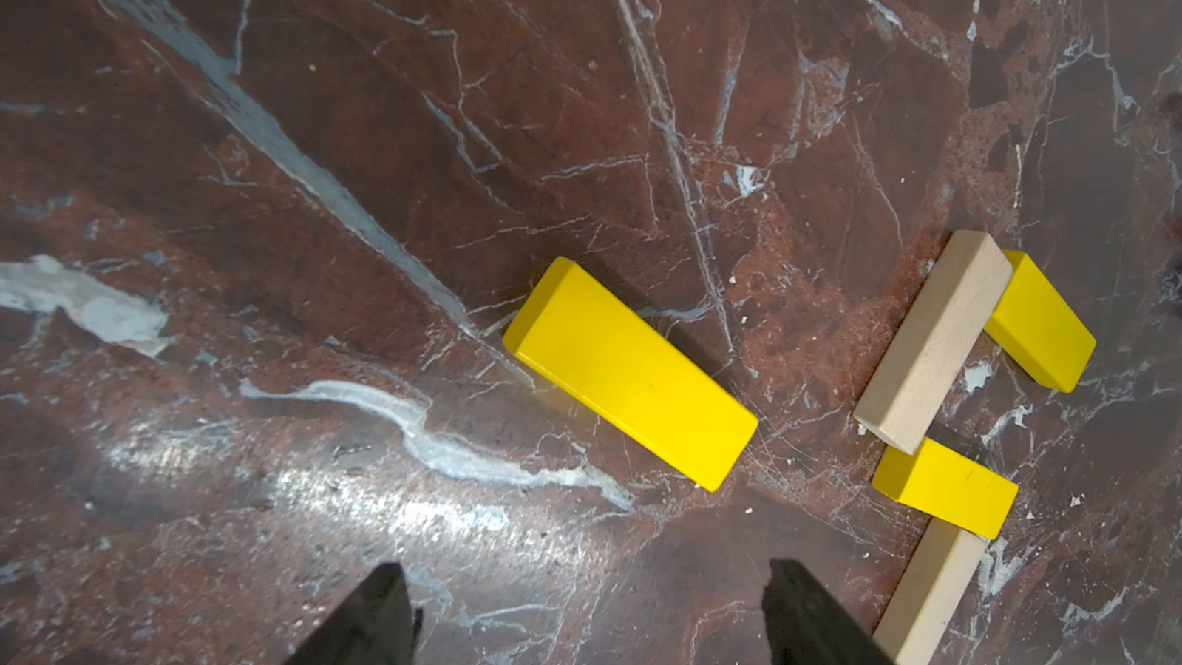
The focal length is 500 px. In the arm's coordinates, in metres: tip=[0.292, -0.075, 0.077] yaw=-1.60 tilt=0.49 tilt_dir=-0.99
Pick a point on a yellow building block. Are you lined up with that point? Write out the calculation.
Yellow building block: pixel (579, 337)
Where the gripper would land: (502, 436)
Gap right in the picture ≈ 0.019 m
Gap up in the picture ≈ 0.032 m
Picture right, in the arm's axes = (cos(yaw), sin(yaw)) = (cos(-1.60), sin(-1.60)) = (-0.029, -1.000)
Picture up, in the arm's axes = (-sin(yaw), cos(yaw)) = (1.000, -0.029)
Move = gap right × picture right + gap up × picture up = 0.019 × (-0.029, -1.000) + 0.032 × (1.000, -0.029) = (0.031, -0.020) m
Target = tip + move = (0.292, -0.075) + (0.031, -0.020) = (0.323, -0.095) m
Distance to move = √(0.031² + (-0.020)²) = 0.037 m
Lined up (within 0.02 m)? 0.037 ≥ 0.02, so no
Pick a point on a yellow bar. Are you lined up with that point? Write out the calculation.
Yellow bar: pixel (939, 482)
Where the gripper would land: (502, 436)
Gap right in the picture ≈ 0.197 m
Gap up in the picture ≈ -0.050 m
Picture right, in the arm's axes = (cos(yaw), sin(yaw)) = (cos(-1.60), sin(-1.60)) = (-0.029, -1.000)
Picture up, in the arm's axes = (-sin(yaw), cos(yaw)) = (1.000, -0.029)
Move = gap right × picture right + gap up × picture up = 0.197 × (-0.029, -1.000) + (-0.050) × (1.000, -0.029) = (-0.056, -0.196) m
Target = tip + move = (0.292, -0.075) + (-0.056, -0.196) = (0.236, -0.271) m
Distance to move = √((-0.056)² + (-0.196)²) = 0.204 m
Lined up (within 0.02 m)? 0.204 ≥ 0.02, so no
